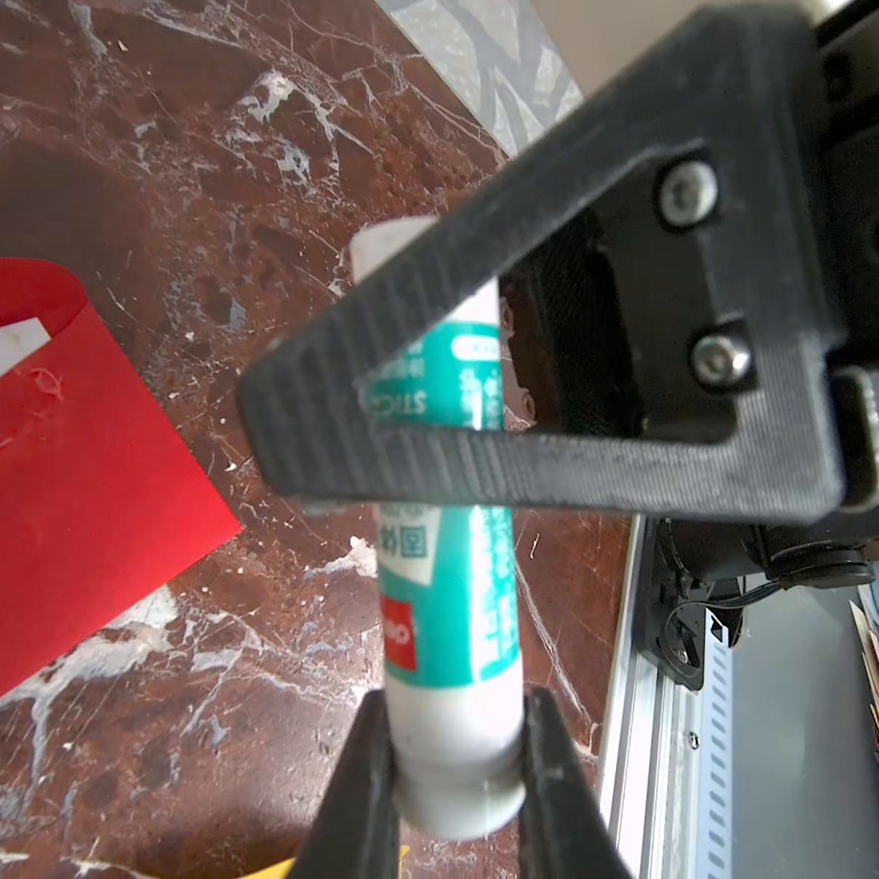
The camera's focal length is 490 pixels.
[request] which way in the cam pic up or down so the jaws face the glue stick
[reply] Up
